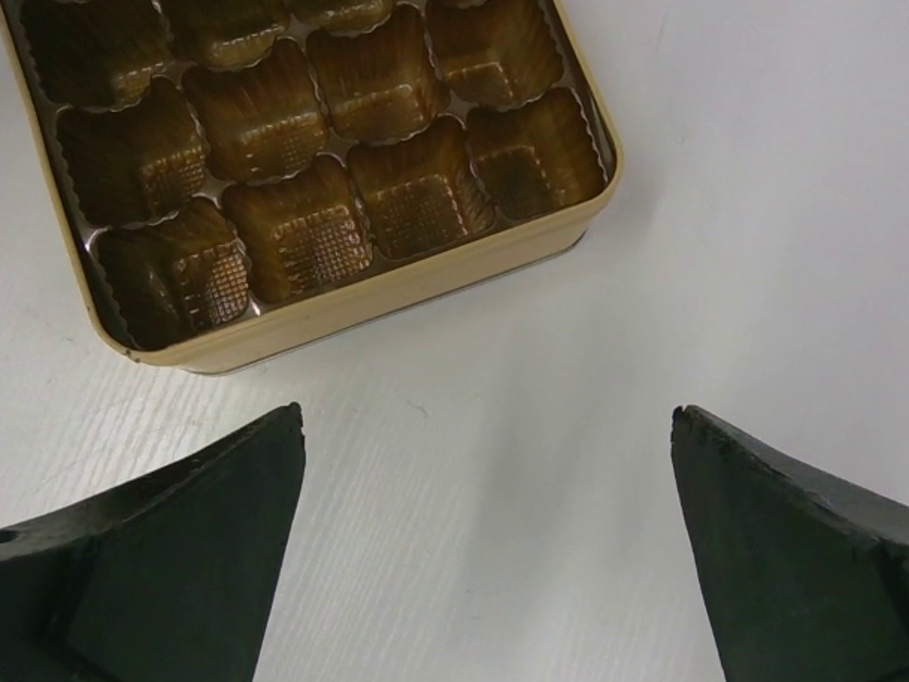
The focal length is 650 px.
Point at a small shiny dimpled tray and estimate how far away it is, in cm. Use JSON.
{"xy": [330, 148], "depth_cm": 21.2}
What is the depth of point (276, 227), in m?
0.25
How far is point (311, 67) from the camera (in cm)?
22.1
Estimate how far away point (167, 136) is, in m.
0.24
